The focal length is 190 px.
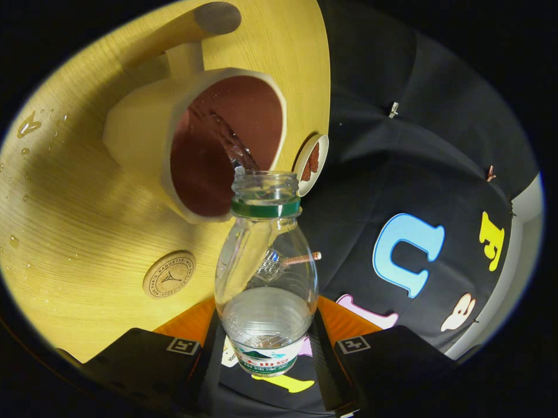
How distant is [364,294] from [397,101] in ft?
3.114

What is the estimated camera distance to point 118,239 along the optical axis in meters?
0.135

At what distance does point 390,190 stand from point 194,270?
2.324 feet

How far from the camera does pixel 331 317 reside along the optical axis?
93 millimetres

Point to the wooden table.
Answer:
(83, 220)

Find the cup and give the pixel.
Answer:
(193, 145)

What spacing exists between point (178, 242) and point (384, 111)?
0.986 metres

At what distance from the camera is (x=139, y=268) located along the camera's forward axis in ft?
0.544

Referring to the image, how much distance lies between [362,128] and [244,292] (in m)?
0.927

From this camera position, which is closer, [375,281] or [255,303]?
[255,303]

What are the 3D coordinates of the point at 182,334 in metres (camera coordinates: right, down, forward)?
(-0.050, 0.076, 0.069)

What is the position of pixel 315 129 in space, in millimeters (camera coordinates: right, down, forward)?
(109, -265, 503)

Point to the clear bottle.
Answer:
(266, 272)

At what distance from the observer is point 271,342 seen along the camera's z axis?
0.084 meters

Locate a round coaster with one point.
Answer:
(169,274)

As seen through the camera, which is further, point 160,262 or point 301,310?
point 160,262

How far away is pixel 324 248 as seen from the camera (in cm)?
60.0

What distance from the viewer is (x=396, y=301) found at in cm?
49.1

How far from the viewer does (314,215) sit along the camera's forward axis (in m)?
0.650

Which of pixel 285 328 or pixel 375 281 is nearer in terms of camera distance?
pixel 285 328

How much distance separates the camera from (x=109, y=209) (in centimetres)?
11.9
